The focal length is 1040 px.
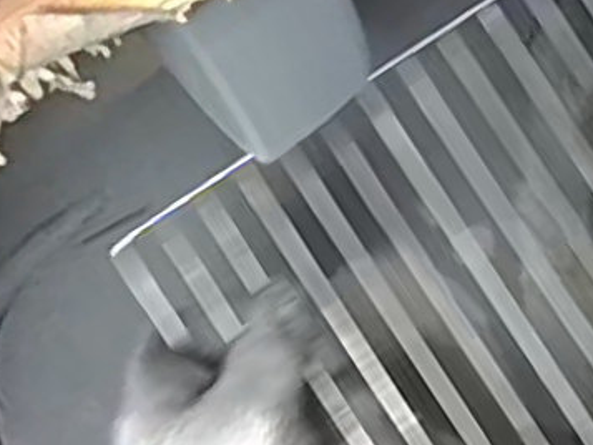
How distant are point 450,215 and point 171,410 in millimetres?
135

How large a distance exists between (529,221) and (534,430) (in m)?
0.085

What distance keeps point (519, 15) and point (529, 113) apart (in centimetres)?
4.1

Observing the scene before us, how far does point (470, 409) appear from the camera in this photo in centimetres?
42.4

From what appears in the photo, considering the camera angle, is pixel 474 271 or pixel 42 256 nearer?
pixel 474 271

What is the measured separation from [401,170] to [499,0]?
0.080 m

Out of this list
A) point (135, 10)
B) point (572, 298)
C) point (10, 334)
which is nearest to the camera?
point (135, 10)

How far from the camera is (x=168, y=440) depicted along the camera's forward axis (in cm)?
38.1

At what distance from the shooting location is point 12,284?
38.97 inches

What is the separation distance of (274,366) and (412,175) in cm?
9.8

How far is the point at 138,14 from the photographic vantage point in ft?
0.901

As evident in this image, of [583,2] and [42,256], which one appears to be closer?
[583,2]

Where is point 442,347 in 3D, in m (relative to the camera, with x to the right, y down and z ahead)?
(0.060, 0.052, 0.427)

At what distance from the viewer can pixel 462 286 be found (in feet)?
1.393

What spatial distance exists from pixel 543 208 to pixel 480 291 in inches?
1.68

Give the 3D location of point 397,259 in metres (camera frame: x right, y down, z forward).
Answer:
(0.042, 0.015, 0.428)

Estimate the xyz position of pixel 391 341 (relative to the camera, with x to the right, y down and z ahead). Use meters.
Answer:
(0.039, 0.049, 0.428)

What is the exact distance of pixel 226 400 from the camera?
38.3 centimetres

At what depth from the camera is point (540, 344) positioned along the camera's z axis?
421 mm

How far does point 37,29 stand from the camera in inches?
10.15

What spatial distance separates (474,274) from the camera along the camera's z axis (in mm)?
424

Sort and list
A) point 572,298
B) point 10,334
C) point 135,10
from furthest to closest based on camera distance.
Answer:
1. point 10,334
2. point 572,298
3. point 135,10

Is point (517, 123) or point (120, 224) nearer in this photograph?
point (517, 123)
